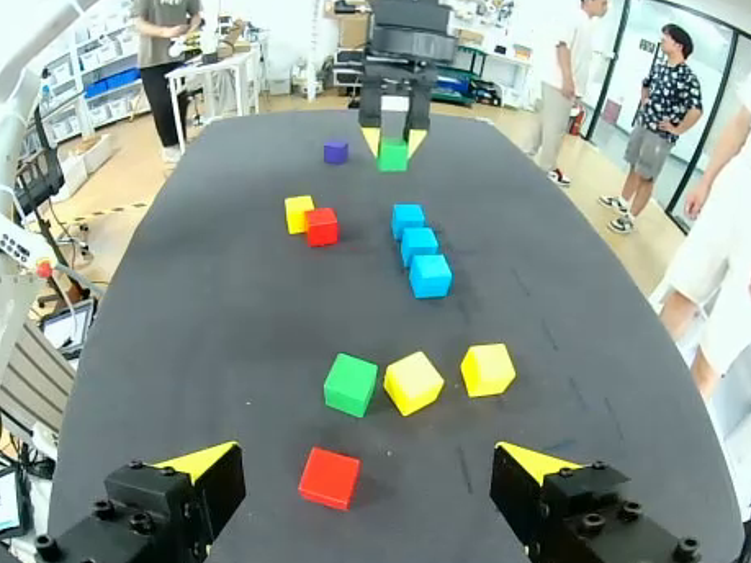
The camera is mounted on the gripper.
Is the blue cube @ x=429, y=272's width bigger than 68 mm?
No.

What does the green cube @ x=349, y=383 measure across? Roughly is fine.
32 mm.

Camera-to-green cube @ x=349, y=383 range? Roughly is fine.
231 mm.

